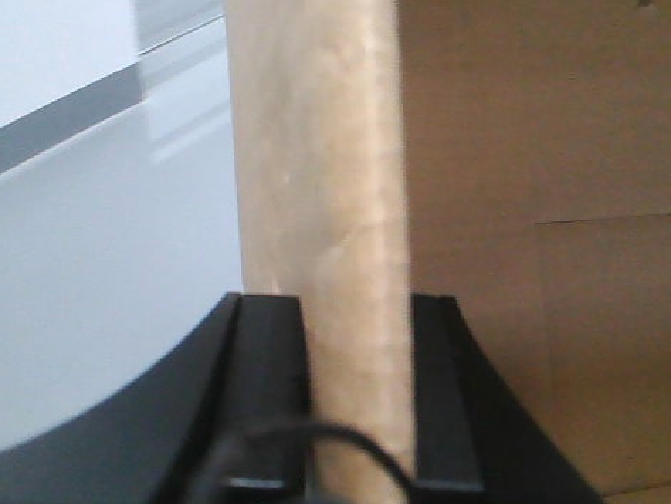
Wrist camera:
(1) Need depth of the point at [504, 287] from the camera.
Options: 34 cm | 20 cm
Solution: 34 cm
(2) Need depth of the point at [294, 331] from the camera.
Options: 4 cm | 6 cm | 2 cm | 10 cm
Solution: 10 cm
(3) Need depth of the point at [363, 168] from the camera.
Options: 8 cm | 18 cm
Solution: 8 cm
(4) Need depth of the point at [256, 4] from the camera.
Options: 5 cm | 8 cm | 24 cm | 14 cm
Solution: 14 cm
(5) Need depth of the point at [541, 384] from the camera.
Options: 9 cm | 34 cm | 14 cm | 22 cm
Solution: 34 cm
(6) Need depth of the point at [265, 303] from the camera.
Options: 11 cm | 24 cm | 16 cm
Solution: 11 cm
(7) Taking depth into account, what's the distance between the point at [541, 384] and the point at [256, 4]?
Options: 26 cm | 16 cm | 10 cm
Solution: 26 cm
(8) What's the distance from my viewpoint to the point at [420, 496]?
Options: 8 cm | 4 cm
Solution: 8 cm
